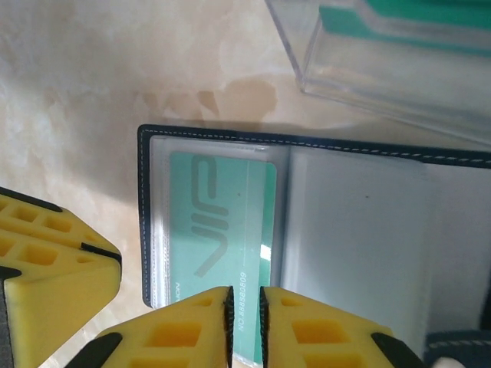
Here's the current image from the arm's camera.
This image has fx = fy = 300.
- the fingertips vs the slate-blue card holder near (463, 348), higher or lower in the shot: higher
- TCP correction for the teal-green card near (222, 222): left by 1cm, then up by 0cm
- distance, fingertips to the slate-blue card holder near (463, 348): 7cm
